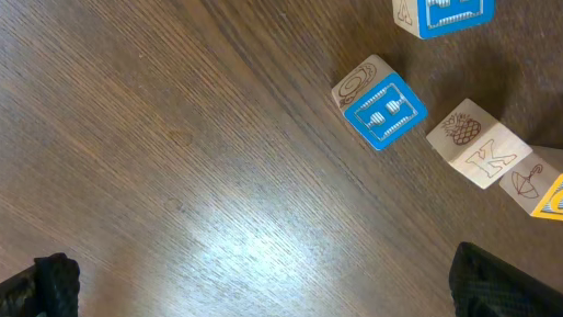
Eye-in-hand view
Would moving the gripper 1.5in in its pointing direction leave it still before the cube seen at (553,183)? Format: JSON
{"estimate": true}
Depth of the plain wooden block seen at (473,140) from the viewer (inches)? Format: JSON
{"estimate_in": 6.9}
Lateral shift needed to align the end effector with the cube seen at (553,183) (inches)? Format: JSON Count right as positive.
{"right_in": 6.3}
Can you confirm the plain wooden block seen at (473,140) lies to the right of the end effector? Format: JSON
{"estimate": true}
